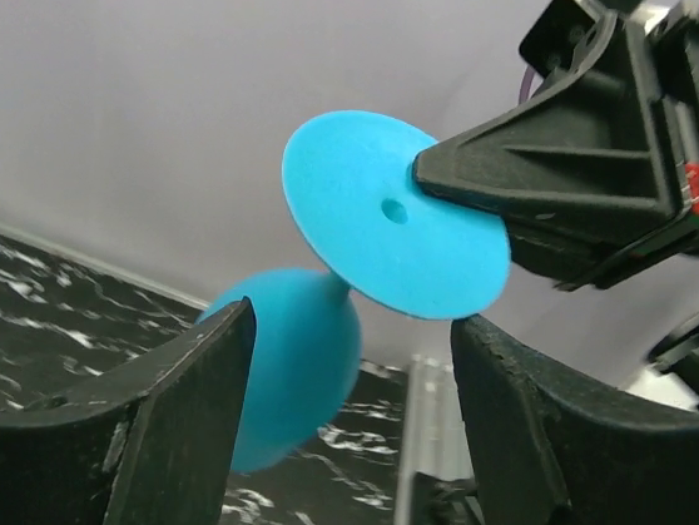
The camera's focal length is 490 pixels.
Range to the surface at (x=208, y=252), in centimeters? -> About 67.2 centimeters.
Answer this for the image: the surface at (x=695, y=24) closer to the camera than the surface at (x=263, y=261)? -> Yes.
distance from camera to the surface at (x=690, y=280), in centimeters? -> Looks like 59.5 centimeters.
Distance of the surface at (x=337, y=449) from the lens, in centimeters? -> About 58.2 centimeters.
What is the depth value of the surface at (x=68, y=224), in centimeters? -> I'd estimate 69.5 centimeters.
